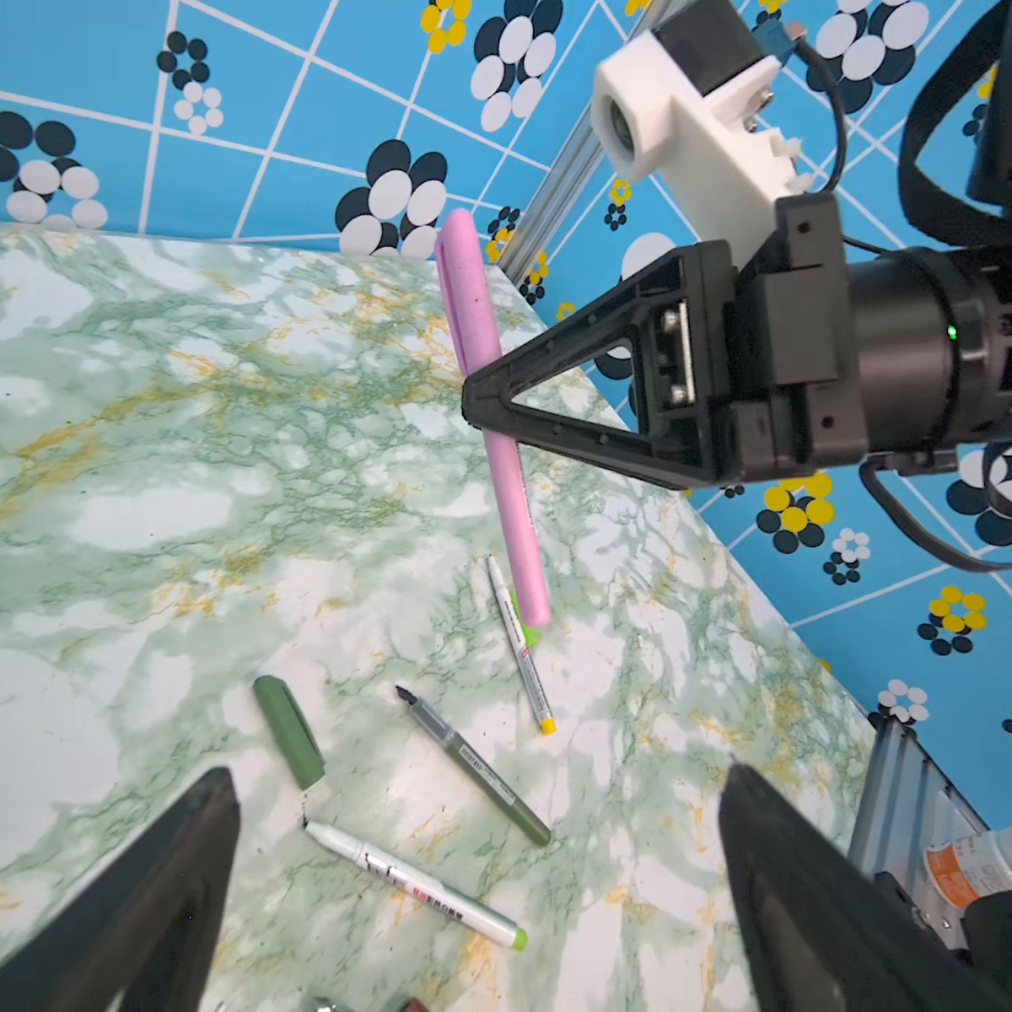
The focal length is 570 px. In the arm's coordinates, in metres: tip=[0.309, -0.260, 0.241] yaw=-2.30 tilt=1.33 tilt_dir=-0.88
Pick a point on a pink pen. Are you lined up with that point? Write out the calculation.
Pink pen: pixel (477, 342)
Going straight down, the gripper lands at: (189, 992)
Offset right in the image ≈ 0.003 m
Offset up in the image ≈ 0.134 m
Image right, in the arm's axes = (cos(yaw), sin(yaw)) = (cos(-2.30), sin(-2.30)) = (-0.666, -0.746)
Image up, in the arm's axes = (-sin(yaw), cos(yaw)) = (0.746, -0.666)
Move = offset right * image right + offset up * image up = 0.003 * (-0.666, -0.746) + 0.134 * (0.746, -0.666) = (0.098, -0.091) m
Target = tip + move = (0.309, -0.260) + (0.098, -0.091) = (0.407, -0.351) m
Length of the move = sqrt(0.098^2 + (-0.091)^2) = 0.134 m
Lined up (within 0.02 m)? 0.134 >= 0.02, so no
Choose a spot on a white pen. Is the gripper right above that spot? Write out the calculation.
White pen: pixel (359, 852)
Going straight down, the gripper lands at: (189, 992)
Offset right in the image ≈ 0.061 m
Offset up in the image ≈ 0.050 m
Image right, in the arm's axes = (cos(yaw), sin(yaw)) = (cos(-2.30), sin(-2.30)) = (-0.666, -0.746)
Image up, in the arm's axes = (-sin(yaw), cos(yaw)) = (0.746, -0.666)
Move = offset right * image right + offset up * image up = 0.061 * (-0.666, -0.746) + 0.050 * (0.746, -0.666) = (-0.003, -0.079) m
Target = tip + move = (0.309, -0.260) + (-0.003, -0.079) = (0.306, -0.339) m
Length of the move = sqrt((-0.003)^2 + (-0.079)^2) = 0.079 m
Lined up (within 0.02 m)? 0.079 >= 0.02, so no
